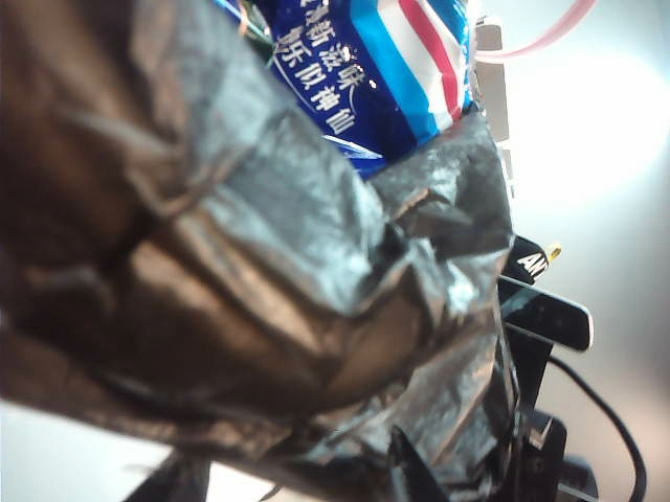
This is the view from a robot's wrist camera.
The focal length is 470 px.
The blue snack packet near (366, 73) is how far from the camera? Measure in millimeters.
~170 mm
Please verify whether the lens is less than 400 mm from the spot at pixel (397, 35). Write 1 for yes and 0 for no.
1
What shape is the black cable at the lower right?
It is thin and bends in a curve.
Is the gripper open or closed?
The gripper looks open, with its two dark tips apart at the bottom edge of the photo.
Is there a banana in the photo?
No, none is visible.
